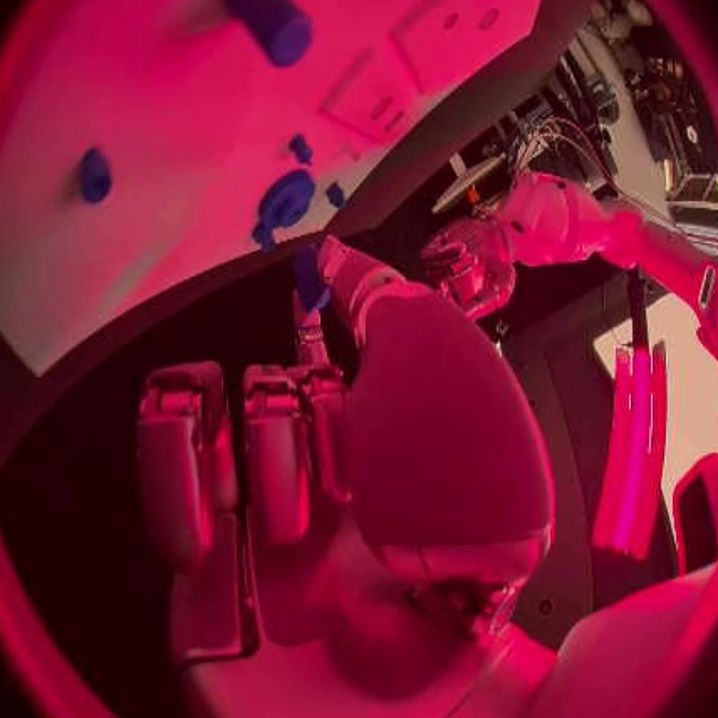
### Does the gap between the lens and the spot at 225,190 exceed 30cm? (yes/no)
no

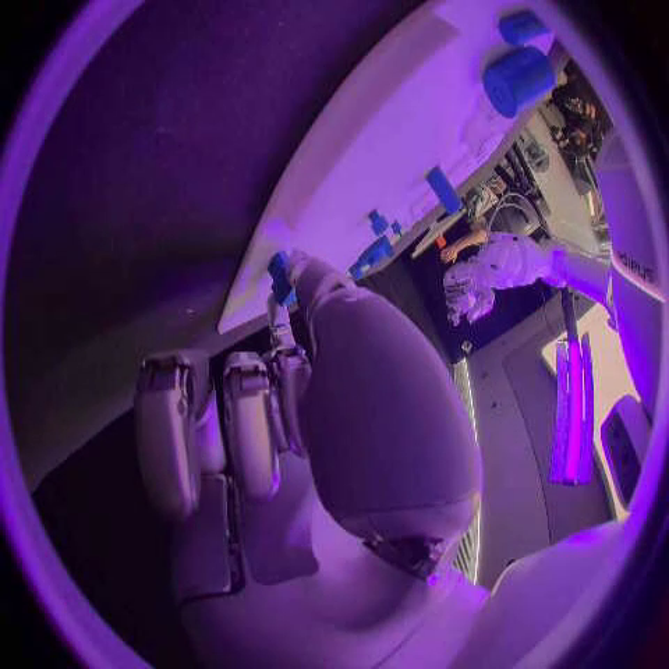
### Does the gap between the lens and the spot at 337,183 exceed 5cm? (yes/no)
yes

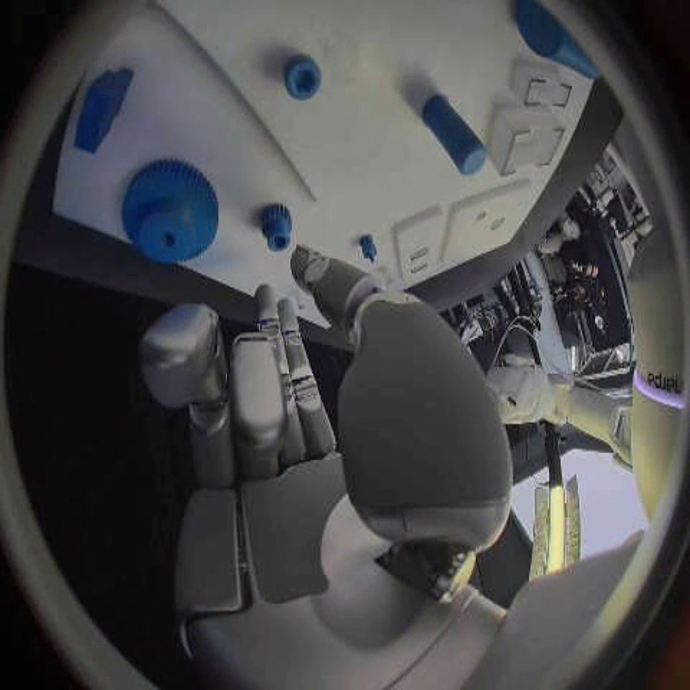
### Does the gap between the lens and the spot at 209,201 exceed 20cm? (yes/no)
no

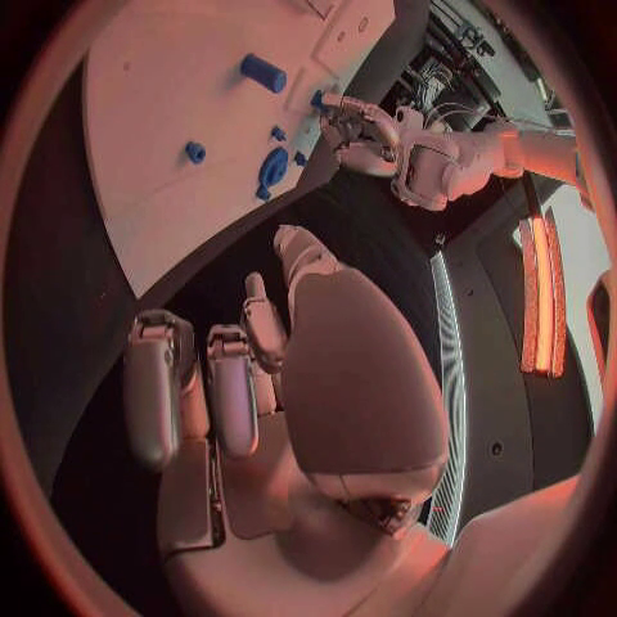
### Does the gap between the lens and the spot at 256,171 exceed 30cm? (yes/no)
no

